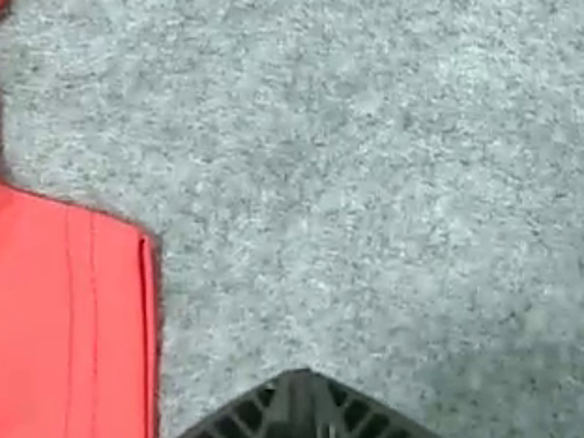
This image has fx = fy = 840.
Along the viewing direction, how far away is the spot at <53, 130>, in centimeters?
It's about 21.2 cm away.
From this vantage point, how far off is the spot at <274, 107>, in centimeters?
Roughly 21.0 cm.
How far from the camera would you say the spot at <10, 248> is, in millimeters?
That's 198 mm.
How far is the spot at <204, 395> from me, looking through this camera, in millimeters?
It's about 188 mm away.
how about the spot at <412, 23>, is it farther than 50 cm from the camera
no
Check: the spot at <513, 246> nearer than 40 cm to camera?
yes
